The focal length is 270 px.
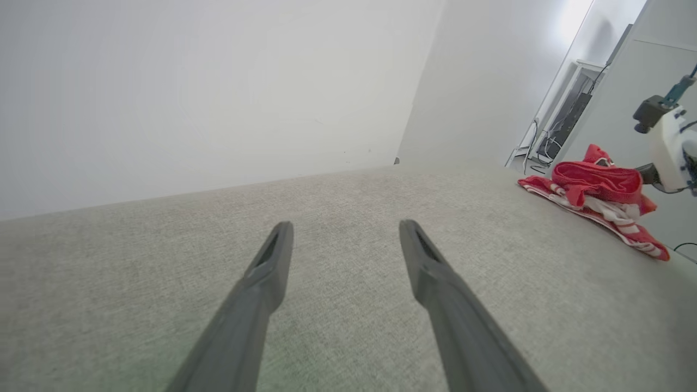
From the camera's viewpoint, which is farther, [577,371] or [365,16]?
[365,16]

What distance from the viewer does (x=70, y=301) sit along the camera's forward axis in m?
0.129

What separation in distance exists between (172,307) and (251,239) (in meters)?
0.064

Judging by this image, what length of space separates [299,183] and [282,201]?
4.2cm

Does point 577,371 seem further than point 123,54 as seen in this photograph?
No

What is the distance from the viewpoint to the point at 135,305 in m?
0.133

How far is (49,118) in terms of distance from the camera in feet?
0.831

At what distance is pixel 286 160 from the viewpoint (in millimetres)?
480

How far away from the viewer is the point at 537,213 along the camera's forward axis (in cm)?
31.2

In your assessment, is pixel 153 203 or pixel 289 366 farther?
pixel 153 203

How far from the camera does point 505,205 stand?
31.3 cm

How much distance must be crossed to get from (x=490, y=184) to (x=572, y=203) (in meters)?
0.111

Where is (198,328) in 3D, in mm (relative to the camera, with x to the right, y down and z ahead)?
(-71, 69, 128)

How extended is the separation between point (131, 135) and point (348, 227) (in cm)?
28.6

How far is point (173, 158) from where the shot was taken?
35.4cm

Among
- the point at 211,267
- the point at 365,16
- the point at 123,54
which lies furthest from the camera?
the point at 365,16

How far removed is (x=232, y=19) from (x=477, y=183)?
14.86 inches

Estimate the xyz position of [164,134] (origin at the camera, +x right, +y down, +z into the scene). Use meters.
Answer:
(-0.227, -0.067, 0.335)

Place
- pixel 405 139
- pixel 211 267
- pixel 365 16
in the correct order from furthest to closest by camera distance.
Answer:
pixel 405 139
pixel 365 16
pixel 211 267

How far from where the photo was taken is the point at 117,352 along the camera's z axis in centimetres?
11.3

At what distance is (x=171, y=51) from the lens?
30.0 centimetres

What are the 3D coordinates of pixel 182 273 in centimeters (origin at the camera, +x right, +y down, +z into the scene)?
(-9.5, 5.1, 15.6)

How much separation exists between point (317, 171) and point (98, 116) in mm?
337
